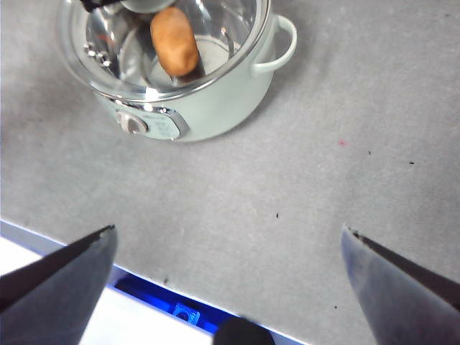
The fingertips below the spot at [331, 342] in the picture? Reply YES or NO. NO.
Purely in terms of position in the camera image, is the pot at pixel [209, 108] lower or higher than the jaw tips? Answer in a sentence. In the camera image, the pot at pixel [209, 108] appears higher than the jaw tips.
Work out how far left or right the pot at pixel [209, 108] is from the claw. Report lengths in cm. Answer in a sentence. The lateral move that lines the hand up with the pot at pixel [209, 108] is 3.0 cm to the left.
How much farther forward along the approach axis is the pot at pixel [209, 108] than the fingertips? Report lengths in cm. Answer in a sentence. Counting only the direction the gripper points, the pot at pixel [209, 108] is ahead of the jaw tips by 26.2 cm.
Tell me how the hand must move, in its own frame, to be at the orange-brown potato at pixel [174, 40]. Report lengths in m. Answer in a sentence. Using the gripper's own axes, the move from the fingertips to the orange-brown potato at pixel [174, 40] is 0.072 m to the left, 0.078 m up and 0.303 m forward.
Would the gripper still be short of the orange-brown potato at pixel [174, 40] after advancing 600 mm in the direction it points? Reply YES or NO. NO
